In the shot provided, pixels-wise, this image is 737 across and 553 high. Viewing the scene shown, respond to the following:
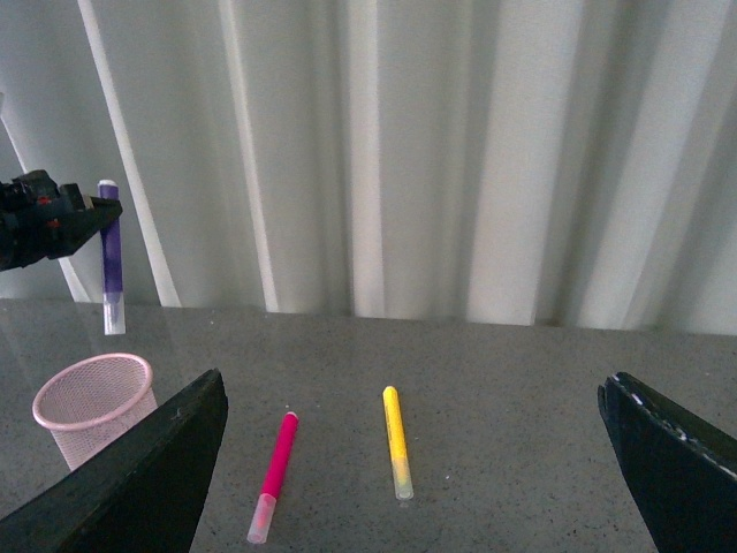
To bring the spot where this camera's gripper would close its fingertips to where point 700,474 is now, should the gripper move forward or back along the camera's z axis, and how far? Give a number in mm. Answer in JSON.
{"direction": "back", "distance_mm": 28}

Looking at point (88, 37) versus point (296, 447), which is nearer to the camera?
point (296, 447)

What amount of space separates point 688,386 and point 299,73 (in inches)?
22.74

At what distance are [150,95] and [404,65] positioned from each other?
0.301 m

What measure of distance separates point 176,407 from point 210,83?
569 millimetres

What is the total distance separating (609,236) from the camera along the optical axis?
0.574m

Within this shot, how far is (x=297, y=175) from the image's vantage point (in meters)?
0.589

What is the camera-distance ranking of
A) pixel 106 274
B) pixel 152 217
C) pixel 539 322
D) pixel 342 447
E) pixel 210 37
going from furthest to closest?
pixel 539 322, pixel 152 217, pixel 210 37, pixel 342 447, pixel 106 274

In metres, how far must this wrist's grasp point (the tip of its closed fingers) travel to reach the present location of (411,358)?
0.482

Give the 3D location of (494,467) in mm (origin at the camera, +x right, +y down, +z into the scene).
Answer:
(118, 174, 428)

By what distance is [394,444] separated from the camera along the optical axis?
0.443 m

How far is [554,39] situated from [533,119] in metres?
0.079

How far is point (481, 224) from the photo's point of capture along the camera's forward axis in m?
0.585

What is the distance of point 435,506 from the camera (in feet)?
1.291

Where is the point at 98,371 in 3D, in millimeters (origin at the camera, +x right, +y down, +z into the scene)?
(-235, 77, 395)

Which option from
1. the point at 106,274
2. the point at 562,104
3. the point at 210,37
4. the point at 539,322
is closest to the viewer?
the point at 106,274

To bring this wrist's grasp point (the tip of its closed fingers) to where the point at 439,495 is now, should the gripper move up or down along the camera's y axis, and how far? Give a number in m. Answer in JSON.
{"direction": "down", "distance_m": 0.166}

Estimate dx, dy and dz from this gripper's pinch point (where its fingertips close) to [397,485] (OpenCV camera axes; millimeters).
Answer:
(18, 160, 309)

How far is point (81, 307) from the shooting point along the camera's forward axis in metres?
0.693

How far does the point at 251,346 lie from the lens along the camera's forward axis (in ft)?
1.970

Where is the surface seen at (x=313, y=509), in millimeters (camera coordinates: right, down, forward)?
(-47, 195, 392)

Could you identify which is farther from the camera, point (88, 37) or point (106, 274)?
point (88, 37)

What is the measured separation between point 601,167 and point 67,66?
665 mm

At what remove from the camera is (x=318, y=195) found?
0.613m

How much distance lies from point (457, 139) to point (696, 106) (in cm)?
24.7

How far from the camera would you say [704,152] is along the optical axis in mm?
518

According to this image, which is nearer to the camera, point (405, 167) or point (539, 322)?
point (405, 167)
